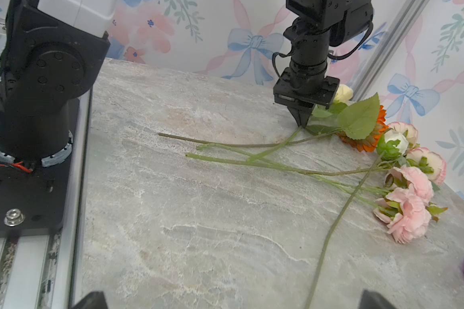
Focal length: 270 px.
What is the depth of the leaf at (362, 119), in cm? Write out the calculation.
True size: about 6.8 cm
Endpoints: (355, 103), (369, 134)
Apparent size = sqrt((369 - 355)^2 + (134 - 103)^2) = 34 px
Depth = focal length * true size / apparent size = 270 * 6.8 / 34 = 54.0 cm
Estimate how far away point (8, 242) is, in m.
0.23
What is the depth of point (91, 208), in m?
0.27
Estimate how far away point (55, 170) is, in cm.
27.8
